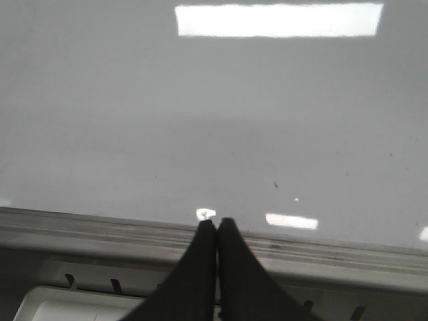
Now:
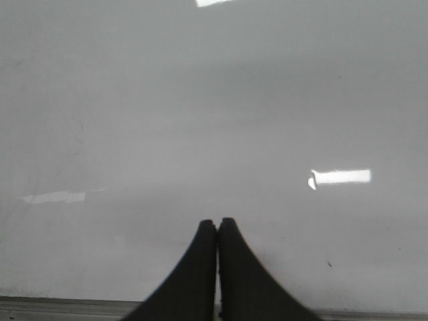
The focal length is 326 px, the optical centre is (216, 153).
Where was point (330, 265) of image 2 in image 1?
[275, 187]
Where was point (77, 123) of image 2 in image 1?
[28, 11]
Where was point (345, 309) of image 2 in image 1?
[286, 232]
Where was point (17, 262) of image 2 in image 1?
out of view
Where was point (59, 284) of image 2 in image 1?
out of view
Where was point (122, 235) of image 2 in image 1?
[54, 138]
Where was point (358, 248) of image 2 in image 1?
[306, 172]
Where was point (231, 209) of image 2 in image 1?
[181, 121]
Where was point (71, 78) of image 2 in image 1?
out of view
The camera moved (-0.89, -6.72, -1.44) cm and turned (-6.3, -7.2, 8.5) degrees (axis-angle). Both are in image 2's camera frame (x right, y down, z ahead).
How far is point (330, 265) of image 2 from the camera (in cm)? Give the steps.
In image 1: (275, 187)
Lens distortion: small
Without the rotation = (275, 187) rotated by (6.3, 7.2, -8.5) degrees = (320, 139)
Disparity in y = 139 - 265 = -126 px
Pixels from centre = 139 - 153 = -14 px
Depth = (focal length * move down - pixels from centre * move ahead) / disparity = (326 * (-6.72) - (-14) * (-1.44)) / (-126) = (-2190.72 - 20.16) / (-126) = -2210.88 / (-126) = 17.5 cm
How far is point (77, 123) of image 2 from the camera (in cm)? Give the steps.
In image 1: (28, 11)
Lens distortion: small
Without the rotation = (28, 11) rotated by (6.3, 7.2, -8.5) degrees = (51, 4)
Disparity in y = 4 - 123 = -119 px
Pixels from centre = 4 - 153 = -149 px
Depth = (focal length * move down - pixels from centre * move ahead) / disparity = (326 * (-6.72) - (-149) * (-1.44)) / (-119) = (-2190.72 - 214.56) / (-119) = -2405.28 / (-119) = 20.2 cm
